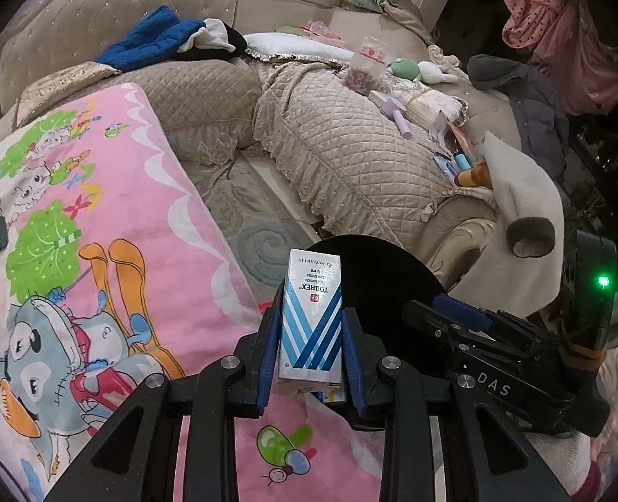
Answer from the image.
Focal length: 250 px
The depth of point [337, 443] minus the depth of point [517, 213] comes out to -236 mm.
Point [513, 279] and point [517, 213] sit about 142 mm from each other.
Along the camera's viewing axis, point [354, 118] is 705 mm out.
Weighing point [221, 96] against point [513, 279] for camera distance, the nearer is point [513, 279].
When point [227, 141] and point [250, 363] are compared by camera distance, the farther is point [227, 141].
